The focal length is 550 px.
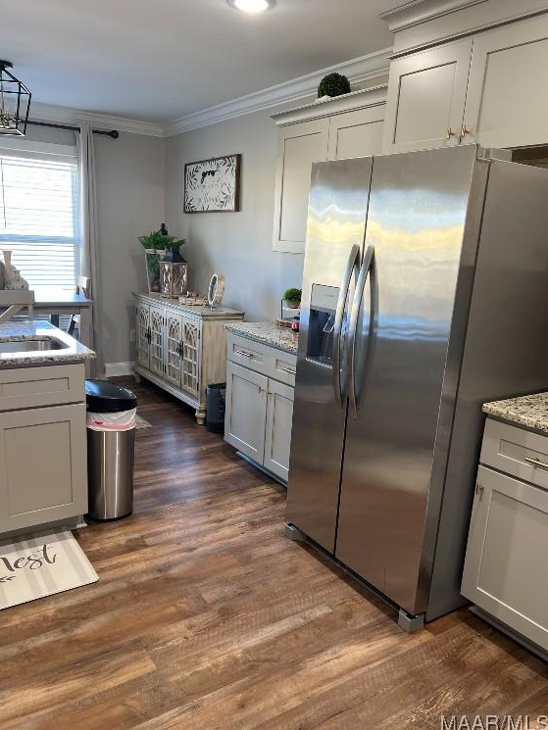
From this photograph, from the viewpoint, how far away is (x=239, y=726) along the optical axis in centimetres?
169

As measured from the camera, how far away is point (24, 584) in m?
2.30

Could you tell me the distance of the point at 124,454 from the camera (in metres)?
2.85

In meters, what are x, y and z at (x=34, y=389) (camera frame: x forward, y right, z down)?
(2.47, -1.08, 0.11)

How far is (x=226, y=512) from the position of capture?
3029 mm

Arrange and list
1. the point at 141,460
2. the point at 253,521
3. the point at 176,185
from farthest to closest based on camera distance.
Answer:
1. the point at 176,185
2. the point at 141,460
3. the point at 253,521

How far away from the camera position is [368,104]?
2785mm

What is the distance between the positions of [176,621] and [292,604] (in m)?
0.49

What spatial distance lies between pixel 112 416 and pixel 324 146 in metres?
1.89

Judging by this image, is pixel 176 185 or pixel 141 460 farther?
pixel 176 185

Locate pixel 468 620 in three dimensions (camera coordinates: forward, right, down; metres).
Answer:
(2.25, 0.80, 1.06)

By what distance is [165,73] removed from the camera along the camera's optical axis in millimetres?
3745

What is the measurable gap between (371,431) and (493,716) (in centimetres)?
105

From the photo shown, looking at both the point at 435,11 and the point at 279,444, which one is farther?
the point at 279,444

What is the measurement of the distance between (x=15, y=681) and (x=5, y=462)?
94 centimetres

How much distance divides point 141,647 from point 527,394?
5.85ft

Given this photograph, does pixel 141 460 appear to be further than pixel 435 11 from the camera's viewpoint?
Yes

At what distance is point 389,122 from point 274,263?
181cm

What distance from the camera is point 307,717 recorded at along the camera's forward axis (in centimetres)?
174

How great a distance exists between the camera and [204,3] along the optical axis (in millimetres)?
2604

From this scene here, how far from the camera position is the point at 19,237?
509 centimetres

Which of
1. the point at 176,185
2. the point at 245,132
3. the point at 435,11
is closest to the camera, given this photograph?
the point at 435,11

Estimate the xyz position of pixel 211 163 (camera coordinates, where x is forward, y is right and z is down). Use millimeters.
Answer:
(4930, -566, -1820)
